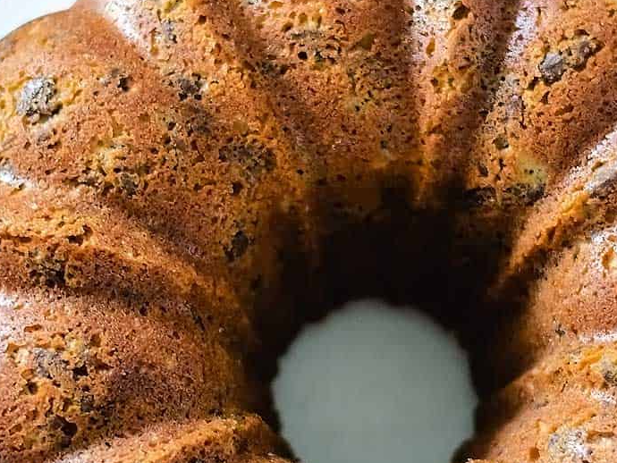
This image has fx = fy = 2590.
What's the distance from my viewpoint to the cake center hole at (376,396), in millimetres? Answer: The depth is 635 mm.
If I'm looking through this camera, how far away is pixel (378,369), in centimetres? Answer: 63.8 cm, roughly.
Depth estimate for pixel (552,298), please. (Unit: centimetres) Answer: Maybe 58.2 cm.
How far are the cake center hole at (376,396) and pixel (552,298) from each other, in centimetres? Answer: Approximately 7.0 cm.
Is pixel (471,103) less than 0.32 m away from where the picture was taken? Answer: No.
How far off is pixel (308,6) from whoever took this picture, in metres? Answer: 0.577 m, roughly.
